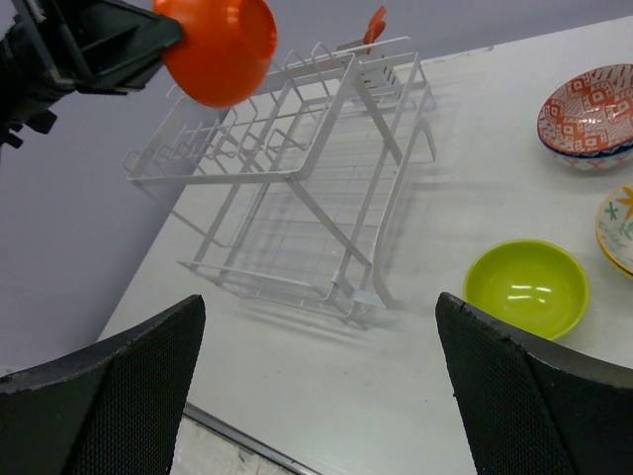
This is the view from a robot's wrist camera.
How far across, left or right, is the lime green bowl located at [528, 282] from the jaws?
right 21.5 centimetres
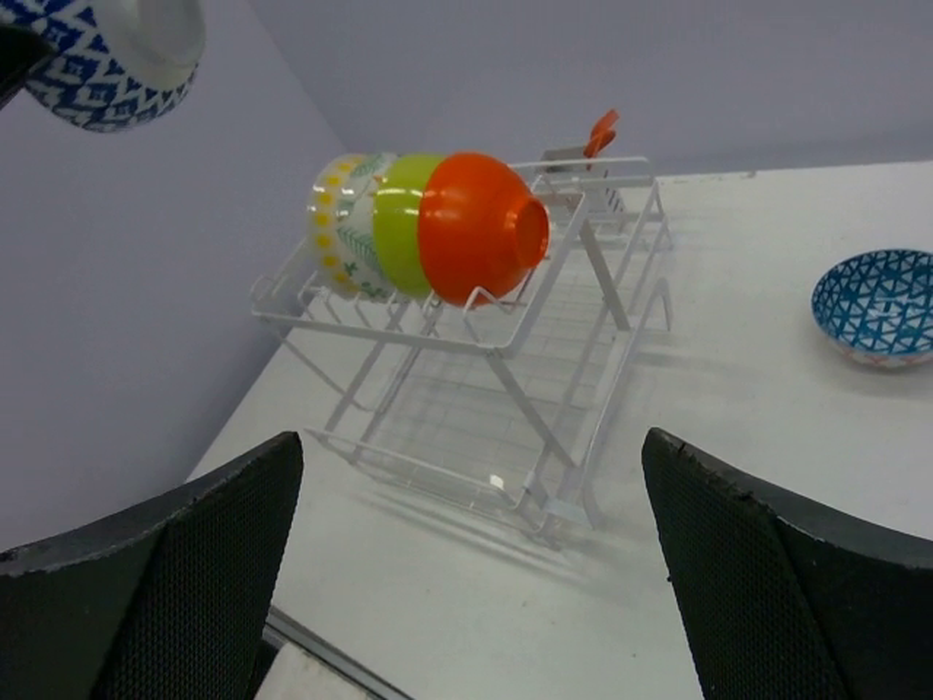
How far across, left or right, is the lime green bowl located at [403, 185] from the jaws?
left 5.1 centimetres
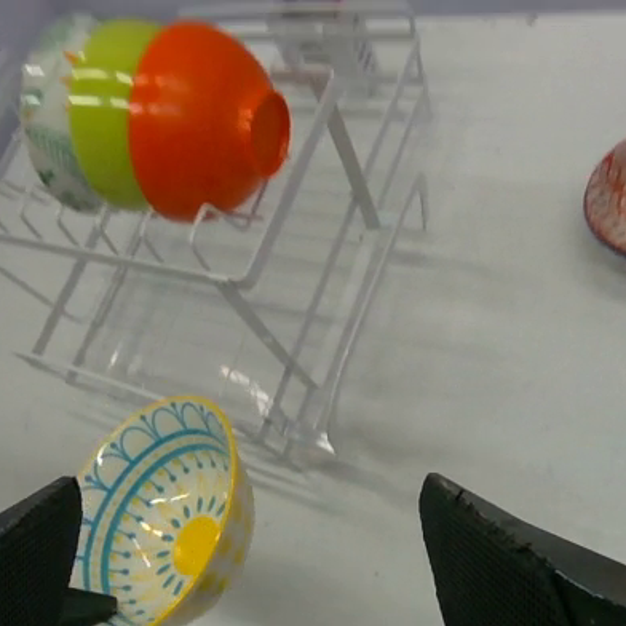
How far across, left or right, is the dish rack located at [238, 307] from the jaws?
left 1.0 centimetres
